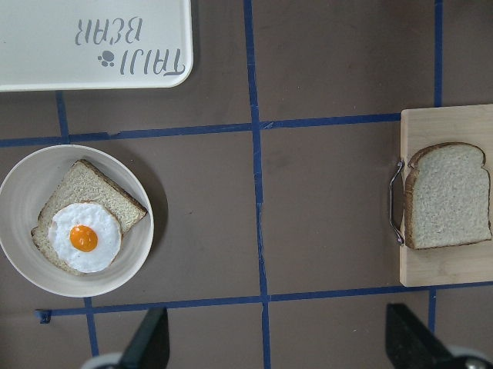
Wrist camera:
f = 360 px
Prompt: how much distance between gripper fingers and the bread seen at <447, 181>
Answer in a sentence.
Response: The Euclidean distance from the gripper fingertips to the bread seen at <447, 181> is 15.0 inches.

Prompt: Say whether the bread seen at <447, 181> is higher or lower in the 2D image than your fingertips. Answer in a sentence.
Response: In the 2D image, the bread seen at <447, 181> appears higher than the fingertips.

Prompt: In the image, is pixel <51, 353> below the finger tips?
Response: Yes.

